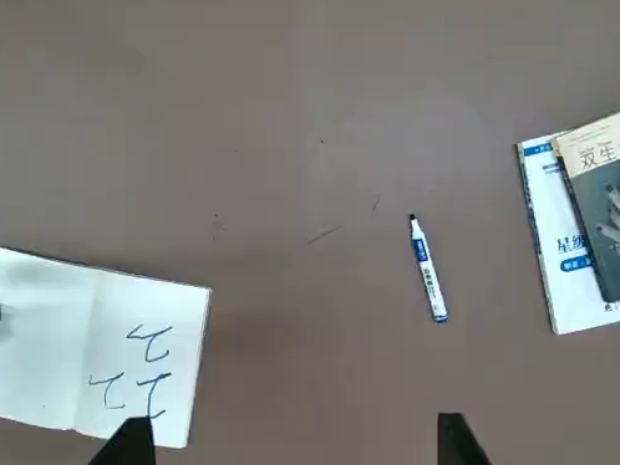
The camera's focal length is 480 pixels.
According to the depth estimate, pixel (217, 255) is 59.3 cm from the camera.
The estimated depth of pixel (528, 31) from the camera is 55.4 cm.
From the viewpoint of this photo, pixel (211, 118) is 58.0 cm away.
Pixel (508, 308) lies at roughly 58.2 cm from the camera.
